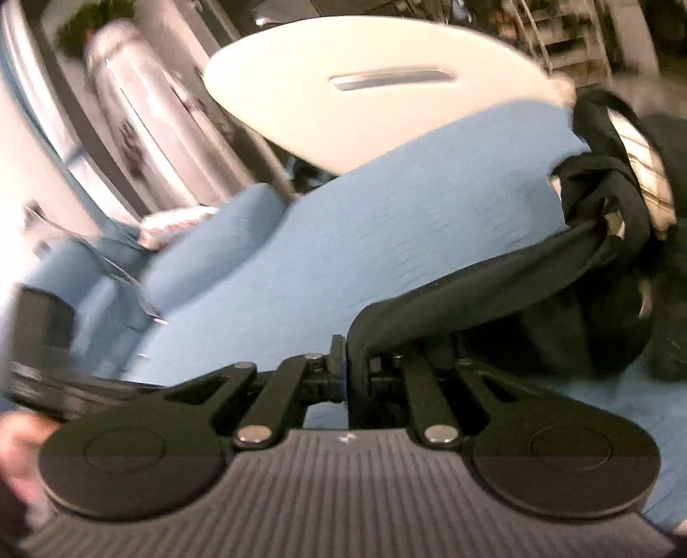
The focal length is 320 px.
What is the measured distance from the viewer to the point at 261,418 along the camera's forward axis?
67mm

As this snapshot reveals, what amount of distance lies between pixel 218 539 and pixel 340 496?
22 mm

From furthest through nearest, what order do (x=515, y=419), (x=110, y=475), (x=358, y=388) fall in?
(x=358, y=388), (x=515, y=419), (x=110, y=475)

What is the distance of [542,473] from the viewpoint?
0.04m

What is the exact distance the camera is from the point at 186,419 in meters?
0.06

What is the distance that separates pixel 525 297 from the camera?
0.333 ft

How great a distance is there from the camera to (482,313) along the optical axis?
101mm

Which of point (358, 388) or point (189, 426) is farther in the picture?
point (358, 388)

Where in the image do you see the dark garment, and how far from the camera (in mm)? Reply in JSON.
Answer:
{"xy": [493, 283], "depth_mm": 99}

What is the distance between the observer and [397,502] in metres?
0.04

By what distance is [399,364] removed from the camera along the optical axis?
9.7cm

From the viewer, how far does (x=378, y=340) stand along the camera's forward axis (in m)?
0.10

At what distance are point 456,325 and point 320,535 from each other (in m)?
0.08

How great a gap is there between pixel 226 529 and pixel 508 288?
0.10m

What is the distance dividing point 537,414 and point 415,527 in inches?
1.60

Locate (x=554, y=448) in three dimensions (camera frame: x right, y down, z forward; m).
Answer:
(0.041, 0.033, 0.050)

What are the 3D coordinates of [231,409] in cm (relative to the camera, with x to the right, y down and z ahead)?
(-3.1, 3.2, 7.3)

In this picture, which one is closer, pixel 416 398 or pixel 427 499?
pixel 427 499
